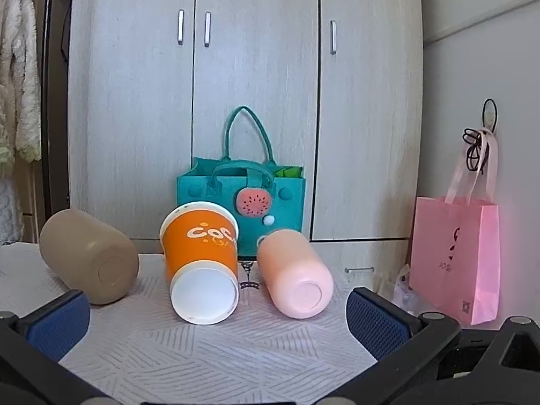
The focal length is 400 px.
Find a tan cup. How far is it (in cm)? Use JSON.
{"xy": [88, 253], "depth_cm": 34.7}
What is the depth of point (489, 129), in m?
0.775
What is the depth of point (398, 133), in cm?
111.1
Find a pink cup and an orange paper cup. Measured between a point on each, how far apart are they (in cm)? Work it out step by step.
Pink cup: at (299, 284), depth ≈ 34.5 cm
Orange paper cup: at (201, 234), depth ≈ 38.7 cm
Offset across the image ≈ 9.8 cm
Depth offset = 38.7 - 34.5 = 4.2 cm
Straight-line distance = sqrt(offset across the image^2 + depth offset^2) = sqrt(9.8^2 + 4.2^2) = 10.7 cm
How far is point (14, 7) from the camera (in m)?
0.875
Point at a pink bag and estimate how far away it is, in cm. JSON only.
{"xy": [457, 234], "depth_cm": 80.4}
